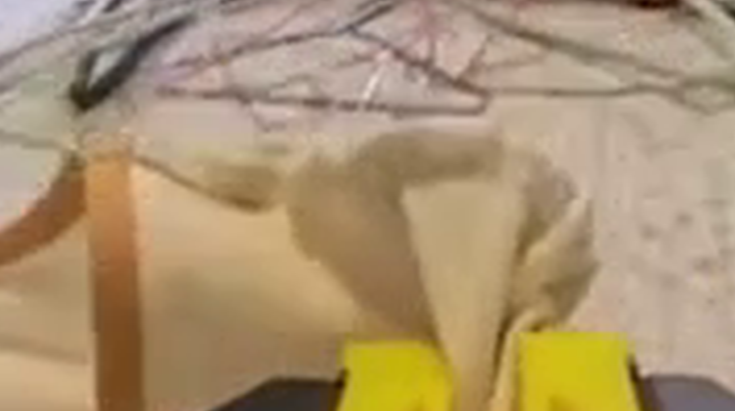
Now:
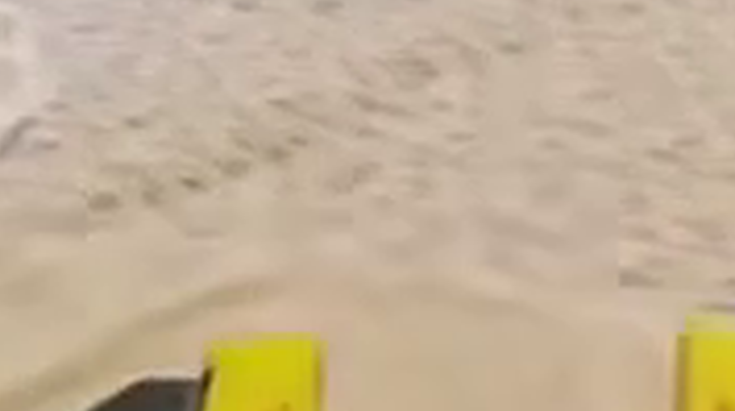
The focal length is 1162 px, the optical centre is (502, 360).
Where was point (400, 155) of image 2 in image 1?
out of view
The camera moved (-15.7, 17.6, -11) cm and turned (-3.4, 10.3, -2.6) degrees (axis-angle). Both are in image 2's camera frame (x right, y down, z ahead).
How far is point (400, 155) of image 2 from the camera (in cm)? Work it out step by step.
In image 1: out of view, so can't triangulate
Depth by eye ≈ 67.7 cm
